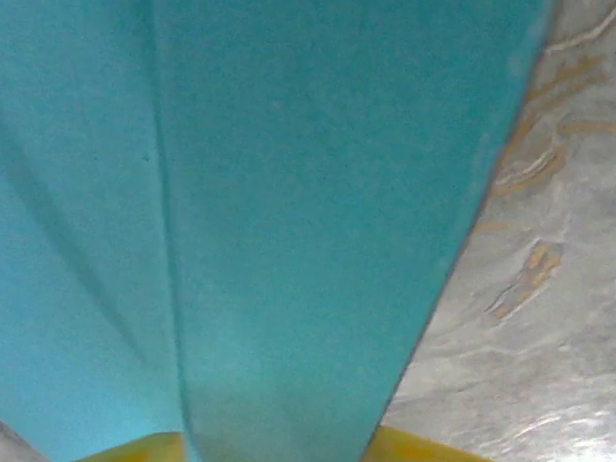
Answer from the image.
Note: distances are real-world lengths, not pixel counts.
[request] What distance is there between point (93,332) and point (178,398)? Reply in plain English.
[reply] The distance of point (93,332) from point (178,398) is about 31 mm.
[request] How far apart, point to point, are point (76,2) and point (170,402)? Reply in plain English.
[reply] Between point (76,2) and point (170,402), the distance is 87 mm.
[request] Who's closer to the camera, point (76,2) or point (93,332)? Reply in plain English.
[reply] Between point (76,2) and point (93,332), the lens is nearest to point (76,2).
